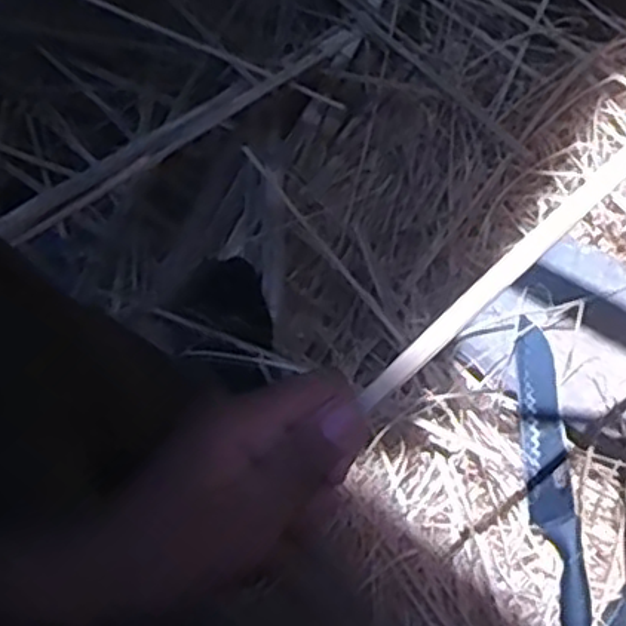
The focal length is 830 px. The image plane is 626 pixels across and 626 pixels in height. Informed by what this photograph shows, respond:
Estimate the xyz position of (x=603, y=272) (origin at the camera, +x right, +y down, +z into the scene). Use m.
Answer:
(0.293, -0.041, 0.812)

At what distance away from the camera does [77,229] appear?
0.972m

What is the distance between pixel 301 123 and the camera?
1.017m

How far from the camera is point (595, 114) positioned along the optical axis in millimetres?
927

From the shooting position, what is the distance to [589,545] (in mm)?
763

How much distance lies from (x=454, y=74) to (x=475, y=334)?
1.254 ft

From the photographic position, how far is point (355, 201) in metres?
0.975

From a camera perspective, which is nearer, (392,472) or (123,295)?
(392,472)

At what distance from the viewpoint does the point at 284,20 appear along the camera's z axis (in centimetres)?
113.8

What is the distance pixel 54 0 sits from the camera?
1.064 m

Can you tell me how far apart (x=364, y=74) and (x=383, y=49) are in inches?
1.88

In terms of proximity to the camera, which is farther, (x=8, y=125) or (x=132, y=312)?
(x=8, y=125)

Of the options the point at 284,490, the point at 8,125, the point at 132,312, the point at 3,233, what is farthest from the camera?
the point at 8,125

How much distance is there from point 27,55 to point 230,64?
0.251m

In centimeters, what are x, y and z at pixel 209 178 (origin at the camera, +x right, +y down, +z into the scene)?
(-11.9, -15.7, 97.7)

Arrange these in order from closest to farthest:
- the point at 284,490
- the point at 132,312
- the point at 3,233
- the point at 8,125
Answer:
the point at 284,490
the point at 3,233
the point at 132,312
the point at 8,125

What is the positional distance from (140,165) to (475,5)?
50.5cm

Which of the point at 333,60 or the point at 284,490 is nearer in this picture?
the point at 284,490

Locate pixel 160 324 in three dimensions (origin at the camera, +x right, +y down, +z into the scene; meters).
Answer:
(-0.158, 0.011, 0.888)

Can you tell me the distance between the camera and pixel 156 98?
101.7cm

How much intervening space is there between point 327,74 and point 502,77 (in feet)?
0.719

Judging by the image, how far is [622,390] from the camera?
757mm

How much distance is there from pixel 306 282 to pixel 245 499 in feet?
2.008
